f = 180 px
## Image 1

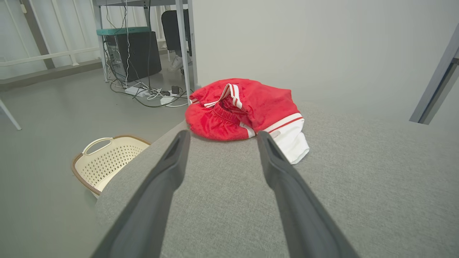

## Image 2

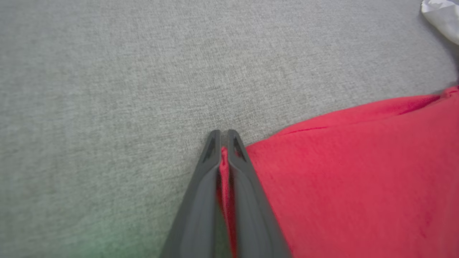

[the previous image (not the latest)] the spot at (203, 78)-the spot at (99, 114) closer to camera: spot at (203, 78)
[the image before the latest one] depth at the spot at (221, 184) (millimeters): 249
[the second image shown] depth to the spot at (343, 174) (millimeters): 94
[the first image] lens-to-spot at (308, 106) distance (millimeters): 445
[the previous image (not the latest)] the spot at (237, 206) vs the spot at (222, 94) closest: spot at (237, 206)
